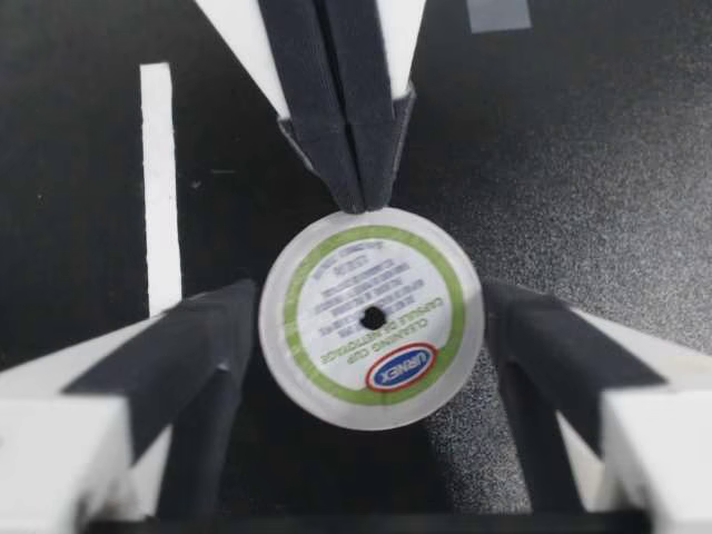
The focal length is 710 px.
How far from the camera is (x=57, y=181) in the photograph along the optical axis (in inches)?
7.96

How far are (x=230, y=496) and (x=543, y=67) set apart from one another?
0.15 meters

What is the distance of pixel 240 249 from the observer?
0.653ft

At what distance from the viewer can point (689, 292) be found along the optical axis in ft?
0.65

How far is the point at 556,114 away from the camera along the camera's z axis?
8.25 inches

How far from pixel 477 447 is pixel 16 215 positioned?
0.14 m

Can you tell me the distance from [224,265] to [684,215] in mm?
132

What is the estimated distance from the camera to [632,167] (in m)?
0.21

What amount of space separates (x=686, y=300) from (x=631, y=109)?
0.193 feet

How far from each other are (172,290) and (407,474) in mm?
81

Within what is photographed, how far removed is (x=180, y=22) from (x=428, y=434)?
141mm

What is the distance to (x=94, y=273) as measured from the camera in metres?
0.20

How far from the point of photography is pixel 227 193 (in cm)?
20.2

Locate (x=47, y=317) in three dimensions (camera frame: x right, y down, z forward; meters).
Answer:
(-0.091, 0.015, 0.194)

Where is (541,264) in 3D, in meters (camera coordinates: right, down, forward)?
(0.046, 0.000, 0.199)

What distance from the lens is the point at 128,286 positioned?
7.72 inches

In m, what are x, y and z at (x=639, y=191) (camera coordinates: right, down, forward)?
(0.075, -0.021, 0.205)

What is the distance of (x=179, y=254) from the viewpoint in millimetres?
198
